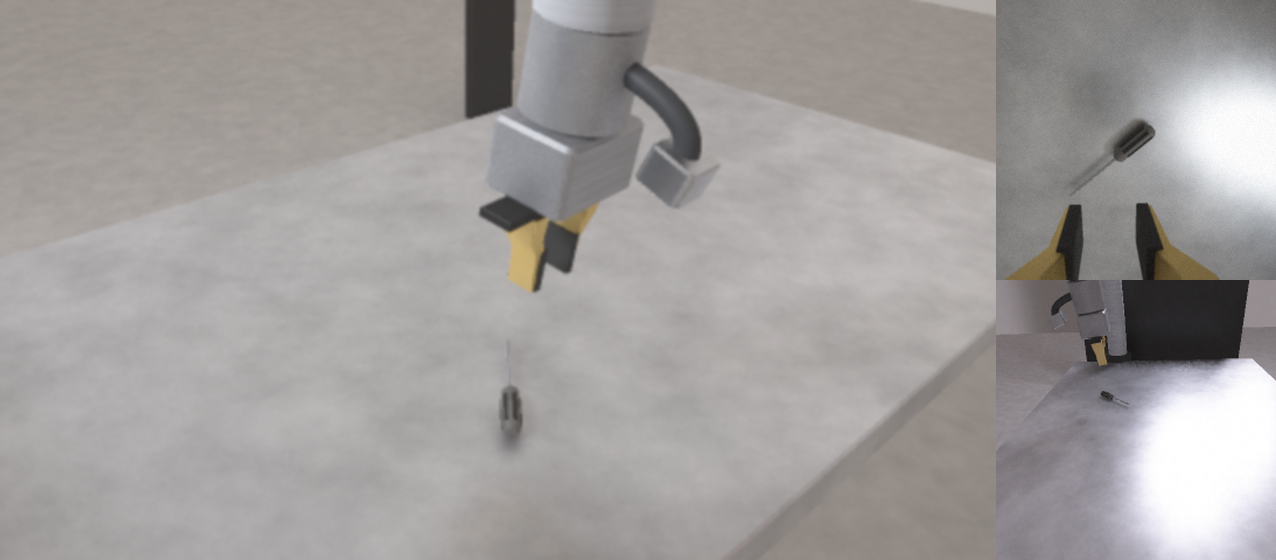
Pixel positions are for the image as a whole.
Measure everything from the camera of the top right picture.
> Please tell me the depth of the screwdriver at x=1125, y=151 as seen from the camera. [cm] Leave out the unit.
17.8
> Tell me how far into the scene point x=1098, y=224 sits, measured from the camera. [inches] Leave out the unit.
8.7
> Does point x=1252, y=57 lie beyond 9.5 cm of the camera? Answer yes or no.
yes
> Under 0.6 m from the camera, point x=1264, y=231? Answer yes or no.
yes
